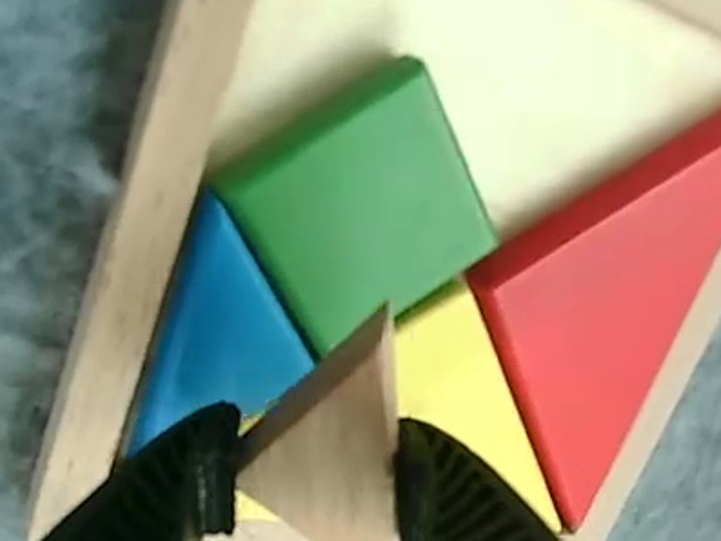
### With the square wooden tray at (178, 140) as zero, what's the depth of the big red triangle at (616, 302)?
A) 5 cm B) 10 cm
A) 5 cm

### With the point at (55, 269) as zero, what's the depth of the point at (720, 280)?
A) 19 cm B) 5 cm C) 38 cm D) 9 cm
B) 5 cm

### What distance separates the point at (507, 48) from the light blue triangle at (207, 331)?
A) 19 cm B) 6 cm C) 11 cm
B) 6 cm

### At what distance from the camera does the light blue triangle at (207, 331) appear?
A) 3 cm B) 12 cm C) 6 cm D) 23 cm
B) 12 cm

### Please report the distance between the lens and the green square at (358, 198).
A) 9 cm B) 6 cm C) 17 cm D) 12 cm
D) 12 cm

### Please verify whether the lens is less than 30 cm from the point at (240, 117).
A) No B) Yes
B) Yes

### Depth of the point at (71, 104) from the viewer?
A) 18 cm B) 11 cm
B) 11 cm

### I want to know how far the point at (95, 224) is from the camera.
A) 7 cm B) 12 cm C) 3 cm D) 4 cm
B) 12 cm

